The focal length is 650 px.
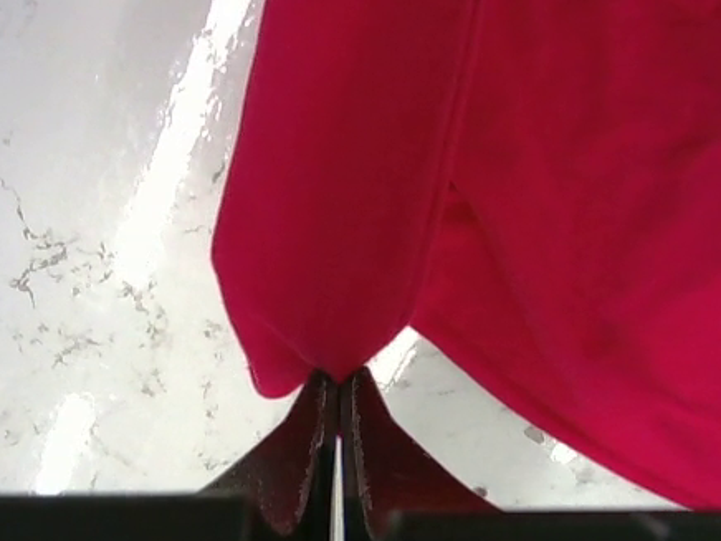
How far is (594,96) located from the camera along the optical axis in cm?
19.2

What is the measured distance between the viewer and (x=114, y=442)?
236 millimetres

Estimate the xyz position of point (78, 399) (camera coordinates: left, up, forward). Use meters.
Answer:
(0.101, -0.046, 0.228)

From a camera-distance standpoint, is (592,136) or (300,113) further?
(592,136)

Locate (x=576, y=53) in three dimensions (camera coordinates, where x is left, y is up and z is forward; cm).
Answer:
(-6.1, 6.1, 18.7)

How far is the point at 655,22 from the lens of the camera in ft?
0.607

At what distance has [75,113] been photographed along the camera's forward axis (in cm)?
18.9

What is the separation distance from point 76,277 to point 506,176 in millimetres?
141

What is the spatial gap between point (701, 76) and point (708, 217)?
4.5 centimetres

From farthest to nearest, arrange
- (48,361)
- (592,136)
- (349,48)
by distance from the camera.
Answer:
(48,361), (592,136), (349,48)

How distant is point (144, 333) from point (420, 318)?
0.094 metres

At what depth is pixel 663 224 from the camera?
20.9 centimetres

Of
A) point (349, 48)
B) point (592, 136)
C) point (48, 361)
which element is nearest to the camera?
point (349, 48)

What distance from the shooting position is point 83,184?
19.7cm

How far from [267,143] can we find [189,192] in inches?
1.56

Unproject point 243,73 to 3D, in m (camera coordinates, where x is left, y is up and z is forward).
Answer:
(0.033, 0.056, 0.187)

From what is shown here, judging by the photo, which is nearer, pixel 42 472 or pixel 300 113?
pixel 300 113

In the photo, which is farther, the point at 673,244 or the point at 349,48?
the point at 673,244

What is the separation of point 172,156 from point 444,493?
0.148m

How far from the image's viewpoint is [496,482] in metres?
0.251

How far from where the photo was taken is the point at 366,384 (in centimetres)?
12.6

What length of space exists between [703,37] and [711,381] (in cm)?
12.0

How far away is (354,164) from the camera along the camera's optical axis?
6.66 inches
